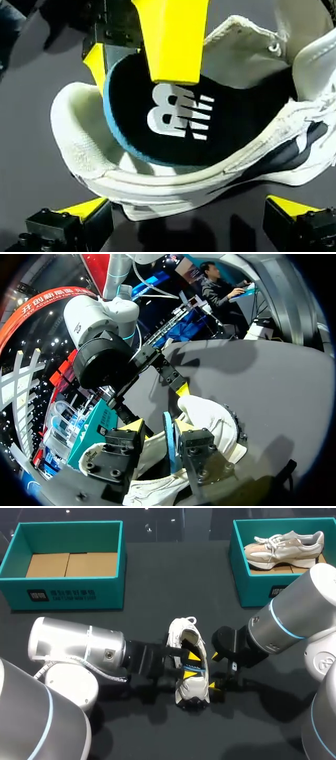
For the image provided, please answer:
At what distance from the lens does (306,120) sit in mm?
93

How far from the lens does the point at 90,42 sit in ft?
0.343

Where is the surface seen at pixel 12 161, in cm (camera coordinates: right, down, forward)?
(-20.4, 4.6, 22.3)

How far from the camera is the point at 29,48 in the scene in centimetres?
33.0

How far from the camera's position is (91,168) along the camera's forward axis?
0.097 meters

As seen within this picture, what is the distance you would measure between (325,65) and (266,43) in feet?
0.182

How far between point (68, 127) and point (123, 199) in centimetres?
5.1

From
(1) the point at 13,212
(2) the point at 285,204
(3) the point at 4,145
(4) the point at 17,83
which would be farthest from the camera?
(4) the point at 17,83

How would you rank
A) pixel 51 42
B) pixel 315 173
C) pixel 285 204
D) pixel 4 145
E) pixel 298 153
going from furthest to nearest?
pixel 51 42
pixel 4 145
pixel 315 173
pixel 298 153
pixel 285 204

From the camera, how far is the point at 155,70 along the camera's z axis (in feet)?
0.234

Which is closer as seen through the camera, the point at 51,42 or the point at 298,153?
the point at 298,153

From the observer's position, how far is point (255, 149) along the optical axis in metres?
0.091

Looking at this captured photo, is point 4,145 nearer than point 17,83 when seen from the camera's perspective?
Yes

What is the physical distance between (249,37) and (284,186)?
137mm

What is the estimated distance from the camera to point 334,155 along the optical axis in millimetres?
141

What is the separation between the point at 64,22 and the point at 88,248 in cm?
40.7

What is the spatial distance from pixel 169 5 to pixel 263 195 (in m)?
0.171

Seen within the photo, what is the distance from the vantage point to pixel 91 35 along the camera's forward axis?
104 millimetres

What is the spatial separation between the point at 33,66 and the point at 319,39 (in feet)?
1.235

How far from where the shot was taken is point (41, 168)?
213mm

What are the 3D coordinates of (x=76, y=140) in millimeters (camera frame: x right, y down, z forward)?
(-41, 6, 88)

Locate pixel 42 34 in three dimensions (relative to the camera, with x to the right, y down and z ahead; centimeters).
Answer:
(-25.5, -17.8, 34.4)

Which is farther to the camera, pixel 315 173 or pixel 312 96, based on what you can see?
pixel 315 173
